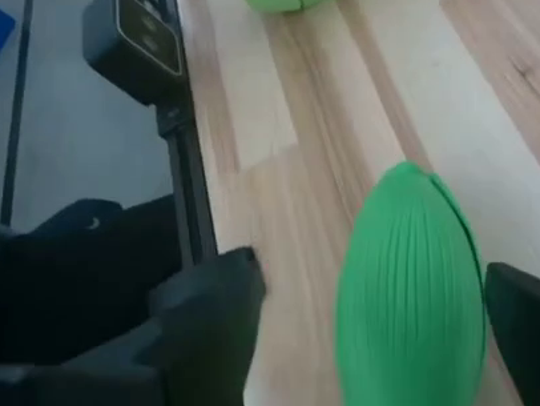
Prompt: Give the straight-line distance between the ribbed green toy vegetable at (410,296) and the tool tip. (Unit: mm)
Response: 11 millimetres, roughly.

